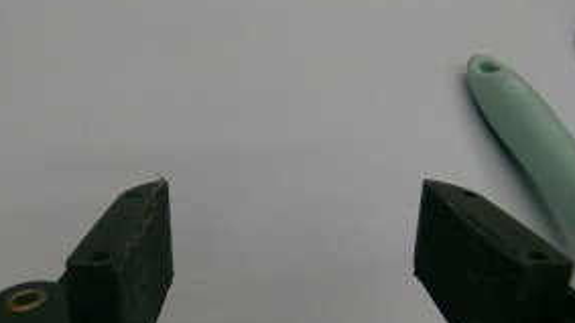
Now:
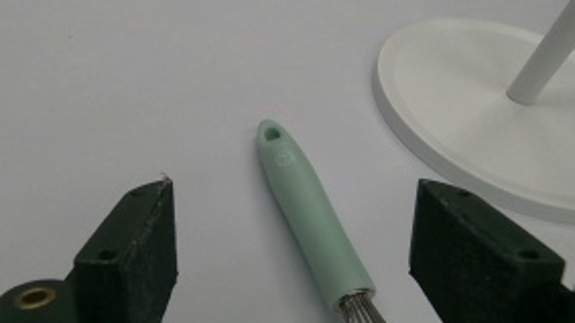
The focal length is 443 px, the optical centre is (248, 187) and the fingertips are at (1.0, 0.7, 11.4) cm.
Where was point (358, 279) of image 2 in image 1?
out of view
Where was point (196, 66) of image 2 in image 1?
[390, 1]
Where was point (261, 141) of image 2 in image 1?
[475, 73]
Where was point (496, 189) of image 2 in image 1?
out of view
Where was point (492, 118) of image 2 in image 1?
out of view
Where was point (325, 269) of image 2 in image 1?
[572, 197]
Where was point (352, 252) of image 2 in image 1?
out of view
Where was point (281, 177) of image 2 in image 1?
[508, 103]
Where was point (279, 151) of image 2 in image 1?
[505, 80]
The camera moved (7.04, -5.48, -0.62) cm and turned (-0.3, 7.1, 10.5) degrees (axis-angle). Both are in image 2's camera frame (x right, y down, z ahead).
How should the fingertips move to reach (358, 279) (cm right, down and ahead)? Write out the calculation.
Match in image 1: out of view, so can't triangulate
Depth ≈ 18.4 cm
Right of the camera = (x - centre x) * depth / focal length = (358 - 248) * 18.4 / 443 = 4.6 cm
Down from the camera = (y - centre y) * depth / focal length = (279 - 187) * 18.4 / 443 = 3.8 cm
From the fingertips = (right, down, depth) - fingertips = (4.6, 3.8, 18.4) - (1.0, 0.7, 11.4) = (3.6, 3.1, 7.0) cm
Between the fingers? no
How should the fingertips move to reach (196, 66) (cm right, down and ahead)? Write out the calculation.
Match in image 1: (390, 1)
Lens distortion: small
With the camera's turn undone = (390, 1) rotated by (0.3, -7.1, -10.5) degrees = (297, -14)
Disparity in x = 297 - 196 = 101 px
Pixels from centre = 297 - 248 = 49 px
Depth = (focal length * move right - pixels from centre * move ahead) / disparity = (443 * 7.04 - 49 * (-0.62)) / 101 = (3118.72 - (-30.38)) / 101 = 3149.1 / 101 = 31.2 cm
Right of the camera = (x - centre x) * depth / focal length = (196 - 248) * 31.2 / 443 = -3.7 cm
Down from the camera = (y - centre y) * depth / focal length = (66 - 187) * 31.2 / 443 = -8.5 cm
From the fingertips = (right, down, depth) - fingertips = (-3.7, -8.5, 31.2) - (1.0, 0.7, 11.4) = (-4.7, -9.2, 19.8) cm
Between the fingers? no
